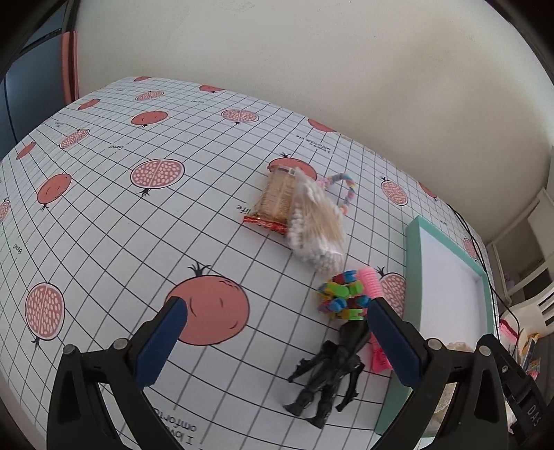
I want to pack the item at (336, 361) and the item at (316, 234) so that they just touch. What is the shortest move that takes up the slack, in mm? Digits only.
52

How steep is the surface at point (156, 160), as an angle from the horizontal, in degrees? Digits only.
0

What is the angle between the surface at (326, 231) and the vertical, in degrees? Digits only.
75

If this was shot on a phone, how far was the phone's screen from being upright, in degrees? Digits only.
50

